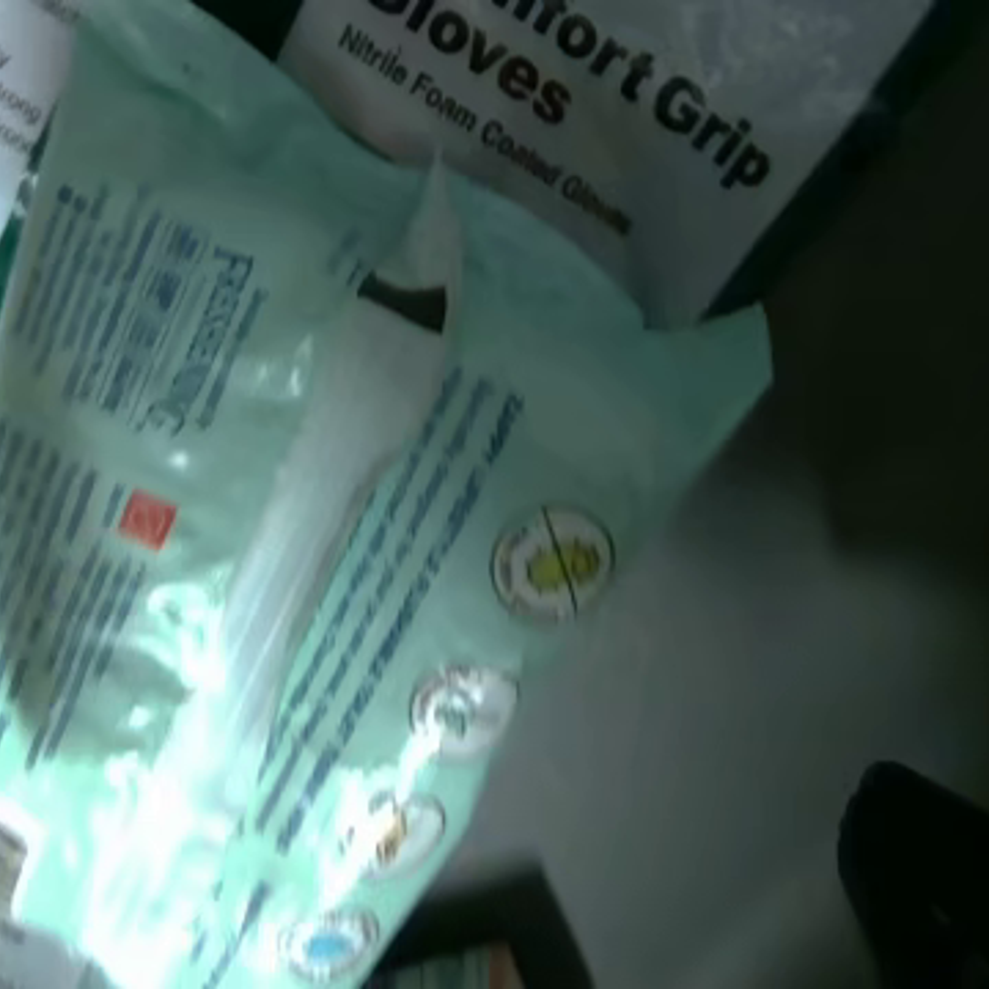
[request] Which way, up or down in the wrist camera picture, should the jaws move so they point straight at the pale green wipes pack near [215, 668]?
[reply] The answer is up.
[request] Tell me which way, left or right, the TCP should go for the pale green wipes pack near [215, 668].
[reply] Left, no doubt.
